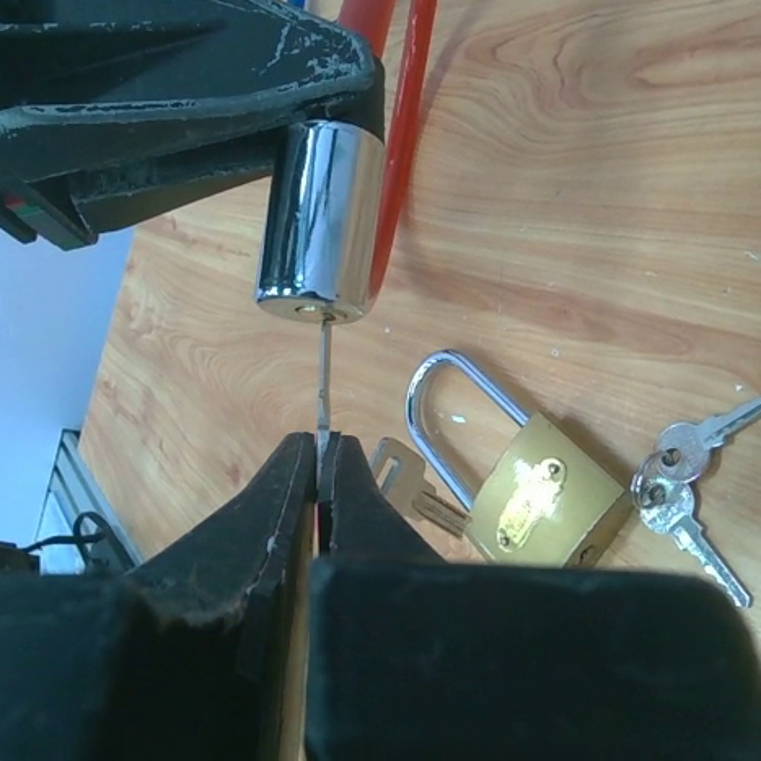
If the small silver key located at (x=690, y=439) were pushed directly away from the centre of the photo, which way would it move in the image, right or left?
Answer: right
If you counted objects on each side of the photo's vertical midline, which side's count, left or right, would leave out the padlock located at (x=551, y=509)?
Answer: left
